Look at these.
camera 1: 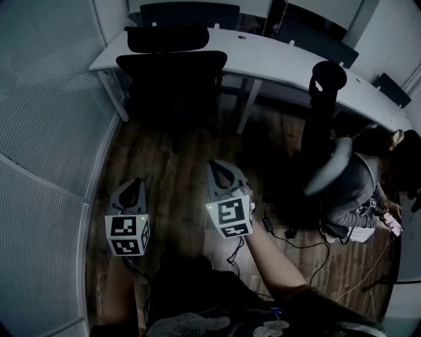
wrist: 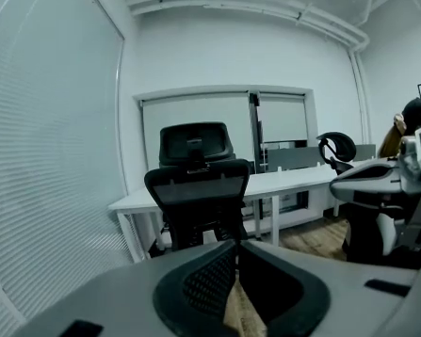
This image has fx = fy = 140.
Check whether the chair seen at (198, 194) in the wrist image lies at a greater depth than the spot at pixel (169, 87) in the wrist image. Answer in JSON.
{"result": false}

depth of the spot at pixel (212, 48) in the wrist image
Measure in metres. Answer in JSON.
{"result_m": 1.47}

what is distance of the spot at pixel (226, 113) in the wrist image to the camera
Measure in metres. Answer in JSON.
{"result_m": 1.70}

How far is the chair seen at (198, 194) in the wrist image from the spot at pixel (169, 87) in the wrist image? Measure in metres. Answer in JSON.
{"result_m": 1.39}

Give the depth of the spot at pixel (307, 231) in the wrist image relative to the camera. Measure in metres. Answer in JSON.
{"result_m": 1.44}

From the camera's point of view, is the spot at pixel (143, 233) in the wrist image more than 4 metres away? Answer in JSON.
{"result": false}

